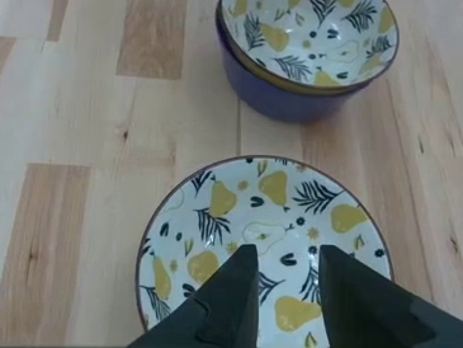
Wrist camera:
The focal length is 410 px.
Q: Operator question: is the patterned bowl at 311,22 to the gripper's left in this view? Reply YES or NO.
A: NO
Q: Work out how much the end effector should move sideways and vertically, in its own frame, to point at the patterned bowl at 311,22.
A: right by 1.4 inches, up by 2.5 inches
